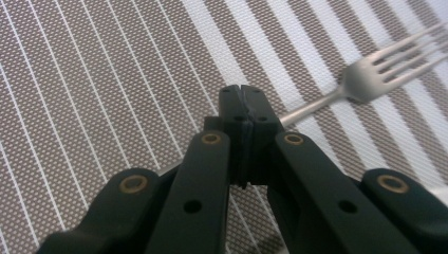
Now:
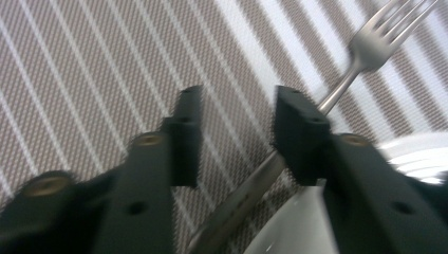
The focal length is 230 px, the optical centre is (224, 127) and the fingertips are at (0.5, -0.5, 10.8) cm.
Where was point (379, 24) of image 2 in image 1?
[379, 62]
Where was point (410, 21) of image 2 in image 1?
[416, 66]
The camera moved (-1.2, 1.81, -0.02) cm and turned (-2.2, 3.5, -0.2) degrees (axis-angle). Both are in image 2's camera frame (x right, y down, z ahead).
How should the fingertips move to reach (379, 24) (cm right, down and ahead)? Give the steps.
Same point in image 1: (379, 62)
Lens distortion: small
Without the rotation = (379, 62) rotated by (2.2, -3.5, 0.2) degrees = (361, 56)
Shift in y = 56 - 24 = 32 px
Pixels from centre = 56 - 127 = -71 px
Depth = (focal length * move down - pixels from centre * move ahead) / shift = (230 * 1.81 - (-71) * (-0.02)) / 32 = (416.3 - 1.42) / 32 = 414.88 / 32 = 13.0 cm
Right of the camera = (x - centre x) * depth / focal length = (379 - 224) * 13.0 / 230 = 8.8 cm
Down from the camera = (y - centre y) * depth / focal length = (24 - 127) * 13.0 / 230 = -5.8 cm
Offset = (right, down, depth) - fingertips = (8.8, -5.8, 13.0) - (0.5, -0.5, 10.8) = (8.3, -5.3, 2.2) cm
Between the fingers? no
